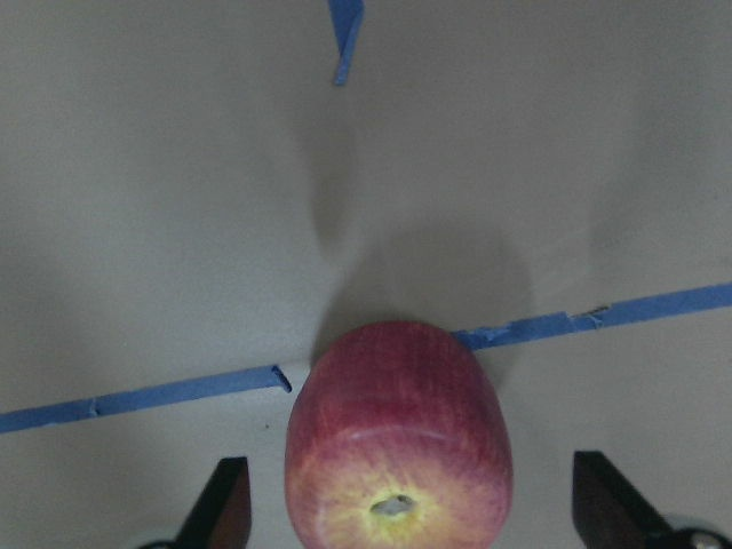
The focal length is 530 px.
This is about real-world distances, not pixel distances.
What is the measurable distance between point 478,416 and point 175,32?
14.5 cm

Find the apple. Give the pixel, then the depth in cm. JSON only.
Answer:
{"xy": [395, 439], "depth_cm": 14.7}

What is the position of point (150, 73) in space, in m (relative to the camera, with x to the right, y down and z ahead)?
(-0.067, -0.062, 0.163)

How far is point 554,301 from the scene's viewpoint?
191mm

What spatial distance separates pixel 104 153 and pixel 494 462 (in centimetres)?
15.5

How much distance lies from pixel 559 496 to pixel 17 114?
253mm

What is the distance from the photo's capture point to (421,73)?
16.0cm

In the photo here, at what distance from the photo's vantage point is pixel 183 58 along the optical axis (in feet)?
0.527

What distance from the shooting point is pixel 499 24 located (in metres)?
0.154

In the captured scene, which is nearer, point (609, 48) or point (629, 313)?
point (609, 48)

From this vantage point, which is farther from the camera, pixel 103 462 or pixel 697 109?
pixel 103 462

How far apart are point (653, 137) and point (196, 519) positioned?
166mm

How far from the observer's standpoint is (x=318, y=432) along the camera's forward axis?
0.155 m

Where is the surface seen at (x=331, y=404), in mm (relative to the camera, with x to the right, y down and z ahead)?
(-11, 39, 159)

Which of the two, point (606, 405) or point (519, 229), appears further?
point (606, 405)

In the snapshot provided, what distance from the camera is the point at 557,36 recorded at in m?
0.154

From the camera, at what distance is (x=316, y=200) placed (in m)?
0.178

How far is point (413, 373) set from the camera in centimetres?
16.3
